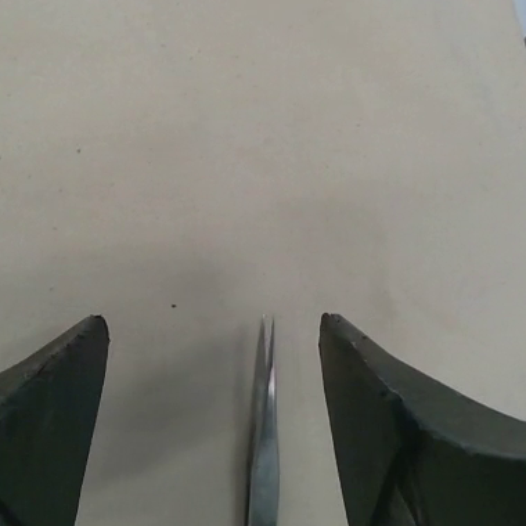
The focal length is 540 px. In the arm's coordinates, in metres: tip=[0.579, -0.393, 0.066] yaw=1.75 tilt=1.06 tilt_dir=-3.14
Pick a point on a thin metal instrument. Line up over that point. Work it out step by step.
Thin metal instrument: at (260, 515)
Spot straight below the gripper: (185, 327)
Gap right in the picture ≈ 0.027 m
Gap up in the picture ≈ -0.062 m
Picture right, in the arm's axes = (cos(yaw), sin(yaw)) = (cos(1.75), sin(1.75)) = (-0.178, 0.984)
Picture up, in the arm's axes = (-sin(yaw), cos(yaw)) = (-0.984, -0.178)
Move = gap right × picture right + gap up × picture up = 0.027 × (-0.178, 0.984) + (-0.062) × (-0.984, -0.178) = (0.056, 0.038) m
New position = tip + move = (0.579, -0.393) + (0.056, 0.038) = (0.635, -0.355) m
Length of the move = √(0.056² + 0.038²) = 0.068 m
Already lined up (within 0.02 m)? 0.068 ≥ 0.02, so no
